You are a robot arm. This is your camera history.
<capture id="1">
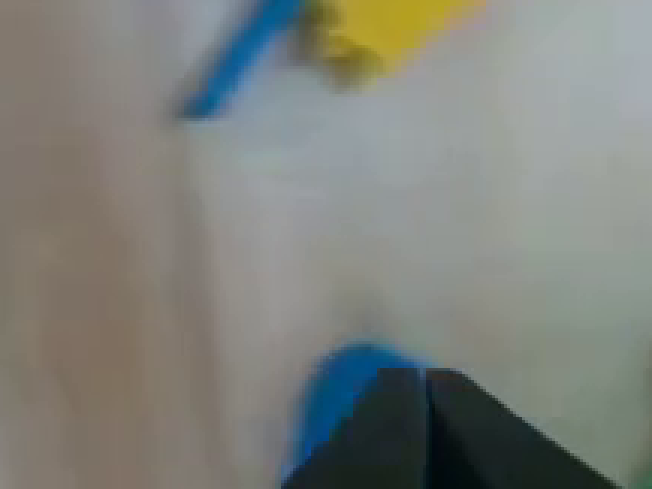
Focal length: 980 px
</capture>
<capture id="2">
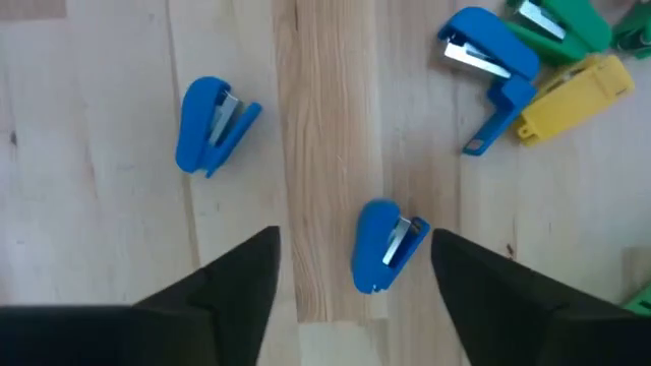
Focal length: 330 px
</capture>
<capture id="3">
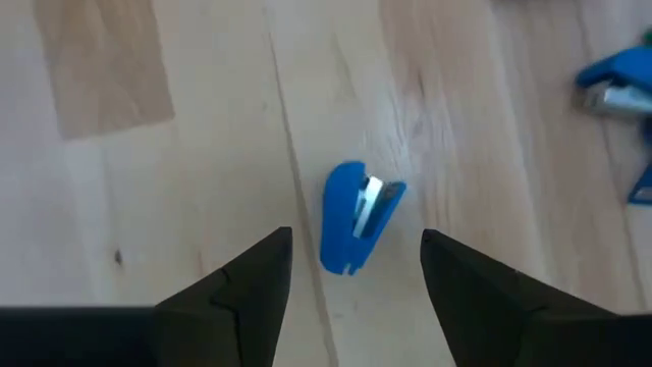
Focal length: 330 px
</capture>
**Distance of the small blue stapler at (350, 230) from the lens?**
11.4 centimetres.

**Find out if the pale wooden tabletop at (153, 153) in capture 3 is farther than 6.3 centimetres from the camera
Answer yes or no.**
Yes.

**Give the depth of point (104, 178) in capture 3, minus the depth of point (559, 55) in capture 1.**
-2.8 centimetres.

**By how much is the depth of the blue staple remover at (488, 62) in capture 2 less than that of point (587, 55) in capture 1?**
3.2 centimetres.

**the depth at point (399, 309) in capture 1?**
15.7 centimetres.

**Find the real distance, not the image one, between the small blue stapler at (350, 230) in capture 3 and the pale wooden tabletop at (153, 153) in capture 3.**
8.4 centimetres.

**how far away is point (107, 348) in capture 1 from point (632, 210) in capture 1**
8.9 centimetres.

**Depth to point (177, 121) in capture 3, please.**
13.1 centimetres.

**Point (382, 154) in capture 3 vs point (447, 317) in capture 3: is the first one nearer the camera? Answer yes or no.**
No.

